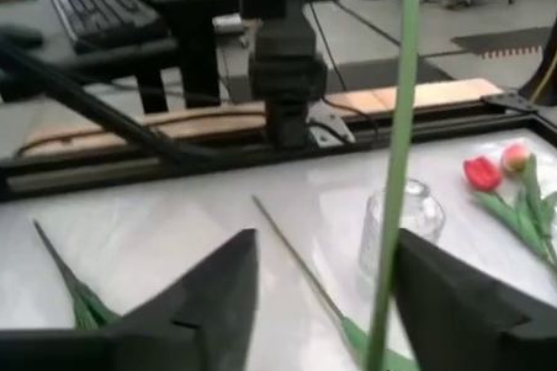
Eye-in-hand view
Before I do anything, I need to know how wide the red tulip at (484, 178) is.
About 4.4 cm.
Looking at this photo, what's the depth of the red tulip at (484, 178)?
About 46.0 cm.
